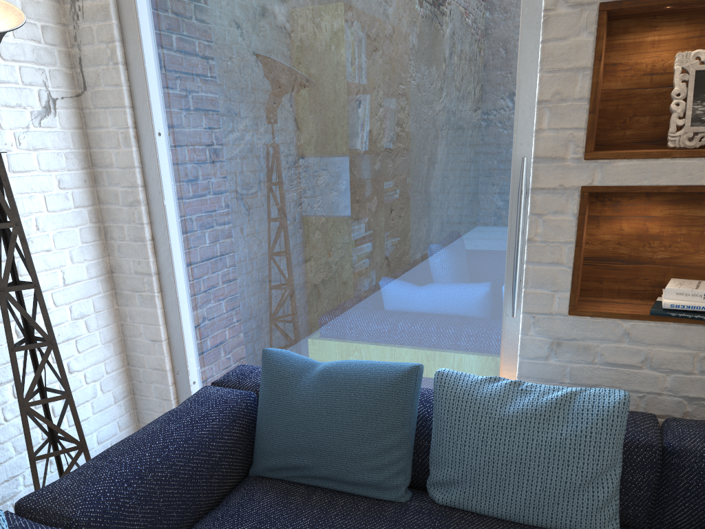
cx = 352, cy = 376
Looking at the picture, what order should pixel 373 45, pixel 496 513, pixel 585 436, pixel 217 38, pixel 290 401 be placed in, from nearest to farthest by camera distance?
pixel 585 436
pixel 496 513
pixel 290 401
pixel 373 45
pixel 217 38

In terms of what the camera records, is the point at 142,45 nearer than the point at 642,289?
No

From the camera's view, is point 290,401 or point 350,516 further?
point 290,401

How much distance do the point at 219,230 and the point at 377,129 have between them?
31.4 inches

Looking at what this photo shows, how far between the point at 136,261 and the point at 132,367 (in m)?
0.52

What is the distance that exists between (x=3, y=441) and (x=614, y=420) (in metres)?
2.13

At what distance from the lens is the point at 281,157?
228 centimetres

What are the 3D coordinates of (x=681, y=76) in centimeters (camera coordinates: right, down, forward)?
(86, -78, 157)

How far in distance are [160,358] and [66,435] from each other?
2.52 ft

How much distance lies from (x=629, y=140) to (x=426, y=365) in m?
1.02

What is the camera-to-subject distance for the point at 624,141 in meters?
1.74

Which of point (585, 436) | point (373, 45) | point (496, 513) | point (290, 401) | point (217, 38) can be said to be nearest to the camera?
point (585, 436)

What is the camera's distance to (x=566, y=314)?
1807 millimetres

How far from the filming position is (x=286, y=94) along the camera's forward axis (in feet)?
7.17

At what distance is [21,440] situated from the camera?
2.35 meters

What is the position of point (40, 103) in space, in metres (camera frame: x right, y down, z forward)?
(-1.18, -1.03, 2.26)

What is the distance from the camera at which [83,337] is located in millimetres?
2576

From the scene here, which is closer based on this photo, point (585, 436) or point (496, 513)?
point (585, 436)

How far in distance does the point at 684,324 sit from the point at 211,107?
183cm

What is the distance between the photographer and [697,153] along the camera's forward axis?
60.7 inches

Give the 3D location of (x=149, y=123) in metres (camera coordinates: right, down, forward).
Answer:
(-0.80, -1.00, 2.37)

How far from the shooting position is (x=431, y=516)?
1.67 meters

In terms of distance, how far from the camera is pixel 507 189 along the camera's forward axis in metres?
2.00
